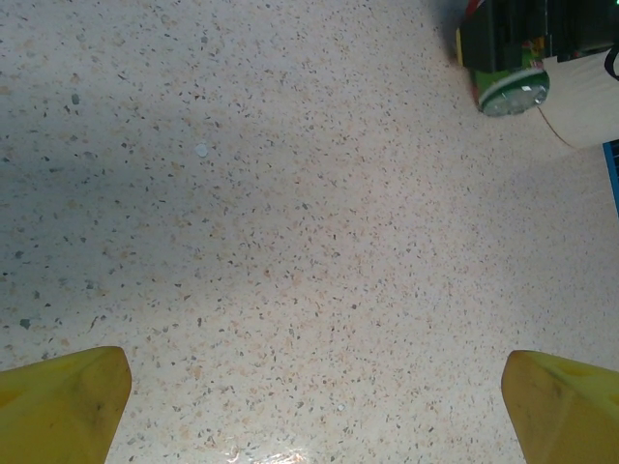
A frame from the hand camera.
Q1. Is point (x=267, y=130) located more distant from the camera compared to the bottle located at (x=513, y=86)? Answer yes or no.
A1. no

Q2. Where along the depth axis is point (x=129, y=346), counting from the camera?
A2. It's roughly 0.172 m from the lens.

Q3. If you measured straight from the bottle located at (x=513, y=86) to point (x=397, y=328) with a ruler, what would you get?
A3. Somewhere around 0.260 m.

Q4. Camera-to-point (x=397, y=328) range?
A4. Estimated at 0.268 m.

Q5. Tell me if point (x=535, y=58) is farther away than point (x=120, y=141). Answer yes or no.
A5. yes

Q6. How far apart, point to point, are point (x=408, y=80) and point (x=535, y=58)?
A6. Straight line: 0.118 m.

